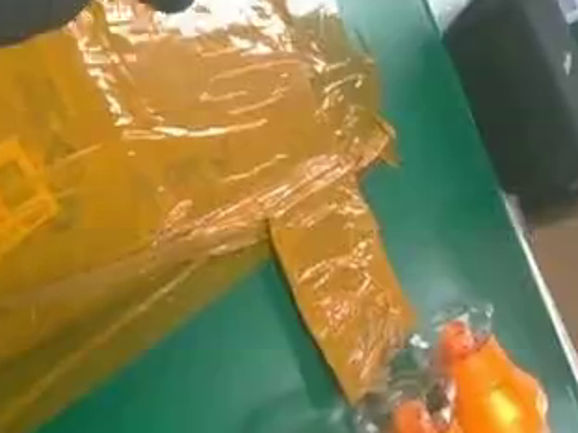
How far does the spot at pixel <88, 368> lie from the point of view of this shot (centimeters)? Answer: 32.5 centimeters
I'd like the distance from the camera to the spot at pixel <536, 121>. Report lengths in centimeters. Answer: 84.0 centimeters
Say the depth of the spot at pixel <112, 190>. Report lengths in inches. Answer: 14.2 inches
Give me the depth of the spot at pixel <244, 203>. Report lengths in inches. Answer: 17.5 inches
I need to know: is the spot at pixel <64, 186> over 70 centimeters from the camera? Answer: no
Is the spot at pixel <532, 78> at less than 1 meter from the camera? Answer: yes
